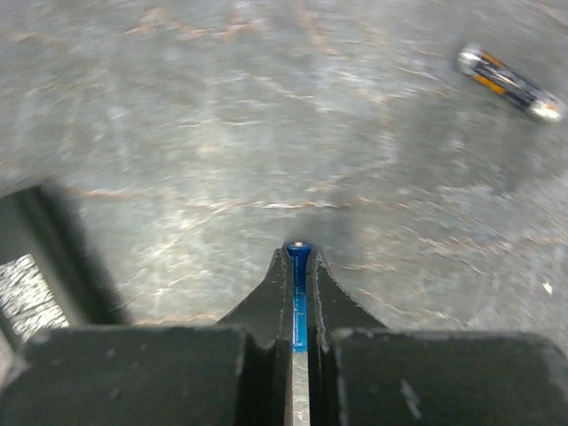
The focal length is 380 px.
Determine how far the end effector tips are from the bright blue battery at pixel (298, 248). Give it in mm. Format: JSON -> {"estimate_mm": 9}
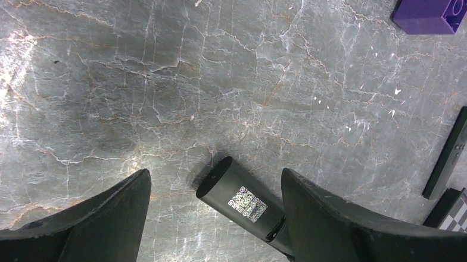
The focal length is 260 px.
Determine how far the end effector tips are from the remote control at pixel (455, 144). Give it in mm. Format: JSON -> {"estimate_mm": 417}
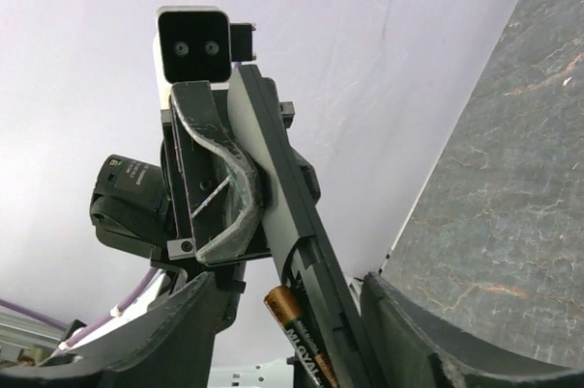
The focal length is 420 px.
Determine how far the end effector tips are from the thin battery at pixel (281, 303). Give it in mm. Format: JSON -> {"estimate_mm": 16}
